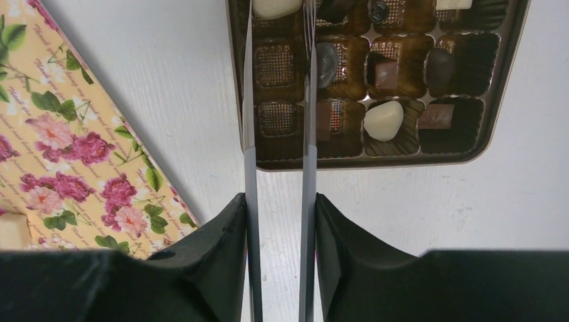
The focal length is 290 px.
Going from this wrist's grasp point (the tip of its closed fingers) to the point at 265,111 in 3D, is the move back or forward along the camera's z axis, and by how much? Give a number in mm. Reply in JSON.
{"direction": "forward", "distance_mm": 92}

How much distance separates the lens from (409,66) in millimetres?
211

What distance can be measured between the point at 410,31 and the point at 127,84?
0.227 metres

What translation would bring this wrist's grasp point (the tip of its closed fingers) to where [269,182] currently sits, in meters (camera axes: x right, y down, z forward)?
(-0.014, 0.000, 0.136)

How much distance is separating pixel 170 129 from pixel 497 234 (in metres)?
0.359

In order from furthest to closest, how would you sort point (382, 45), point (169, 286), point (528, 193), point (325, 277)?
point (528, 193)
point (382, 45)
point (325, 277)
point (169, 286)

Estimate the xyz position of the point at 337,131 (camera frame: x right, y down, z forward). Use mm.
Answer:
(44, -27, 245)

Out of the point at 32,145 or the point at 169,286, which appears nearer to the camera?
the point at 169,286

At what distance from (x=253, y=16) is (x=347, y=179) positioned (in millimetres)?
167

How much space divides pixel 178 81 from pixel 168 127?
0.043 metres

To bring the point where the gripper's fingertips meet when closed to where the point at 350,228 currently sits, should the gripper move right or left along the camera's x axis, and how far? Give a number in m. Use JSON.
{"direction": "right", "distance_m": 0.023}

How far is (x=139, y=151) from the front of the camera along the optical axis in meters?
0.267

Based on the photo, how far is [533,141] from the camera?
27.2cm

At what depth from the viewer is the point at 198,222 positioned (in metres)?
0.298

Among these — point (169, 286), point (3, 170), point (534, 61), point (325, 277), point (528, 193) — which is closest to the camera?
point (169, 286)

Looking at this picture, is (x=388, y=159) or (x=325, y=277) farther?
(x=388, y=159)

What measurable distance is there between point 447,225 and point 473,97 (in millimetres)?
158

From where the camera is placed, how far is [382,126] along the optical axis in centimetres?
24.0

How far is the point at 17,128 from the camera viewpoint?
25.3cm

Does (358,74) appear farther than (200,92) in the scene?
No

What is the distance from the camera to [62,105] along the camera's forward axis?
24.7 centimetres

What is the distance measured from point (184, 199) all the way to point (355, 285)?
257mm

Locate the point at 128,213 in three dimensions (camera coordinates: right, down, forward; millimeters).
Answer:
(-159, 51, 292)

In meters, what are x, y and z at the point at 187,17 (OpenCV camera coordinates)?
(-0.076, -0.115, 0.225)

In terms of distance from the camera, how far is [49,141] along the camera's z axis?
10.17 inches

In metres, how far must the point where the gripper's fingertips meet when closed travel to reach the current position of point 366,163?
0.097

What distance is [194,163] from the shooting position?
0.275 metres
